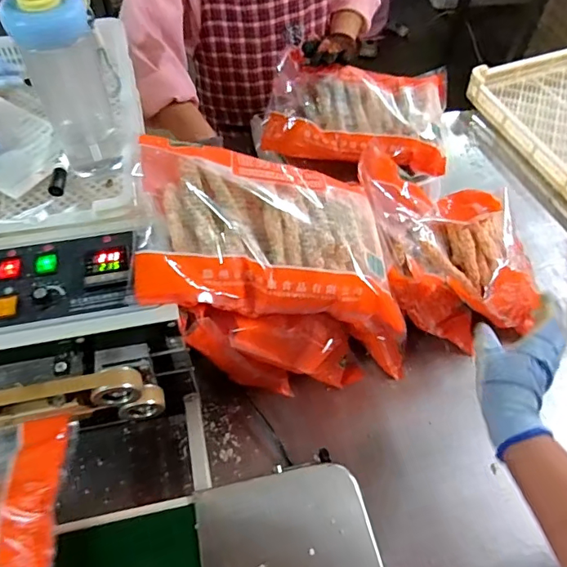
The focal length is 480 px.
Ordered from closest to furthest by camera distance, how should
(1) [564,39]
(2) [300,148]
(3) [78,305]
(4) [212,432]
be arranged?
(3) [78,305] < (4) [212,432] < (2) [300,148] < (1) [564,39]

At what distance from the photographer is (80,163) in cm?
60.2

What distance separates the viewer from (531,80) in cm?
112.5

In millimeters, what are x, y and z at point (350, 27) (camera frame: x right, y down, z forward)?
(138, -529, 985)

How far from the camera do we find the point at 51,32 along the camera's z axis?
1.529ft

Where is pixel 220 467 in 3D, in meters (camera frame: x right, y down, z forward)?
(-0.085, 0.244, 0.640)

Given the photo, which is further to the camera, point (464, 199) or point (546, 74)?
point (546, 74)

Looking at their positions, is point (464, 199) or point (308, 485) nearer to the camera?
point (308, 485)

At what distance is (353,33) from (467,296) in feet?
2.175

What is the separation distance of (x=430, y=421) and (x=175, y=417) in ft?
1.175

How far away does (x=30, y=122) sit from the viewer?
2.143 feet

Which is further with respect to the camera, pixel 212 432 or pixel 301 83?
pixel 301 83

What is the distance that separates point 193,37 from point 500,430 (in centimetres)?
85.0

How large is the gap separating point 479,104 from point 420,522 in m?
0.864

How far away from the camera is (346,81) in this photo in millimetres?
816

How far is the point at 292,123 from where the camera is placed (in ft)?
2.532

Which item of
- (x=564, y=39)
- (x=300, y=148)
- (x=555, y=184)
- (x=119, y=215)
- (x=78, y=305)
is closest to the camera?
(x=78, y=305)

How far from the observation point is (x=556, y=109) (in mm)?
1075

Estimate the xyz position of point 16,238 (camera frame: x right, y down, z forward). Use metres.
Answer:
(-0.290, -0.049, 0.511)

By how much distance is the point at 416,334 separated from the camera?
0.773 meters

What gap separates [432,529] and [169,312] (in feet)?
1.426

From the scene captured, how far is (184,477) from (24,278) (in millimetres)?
328

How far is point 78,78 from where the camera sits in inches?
20.26
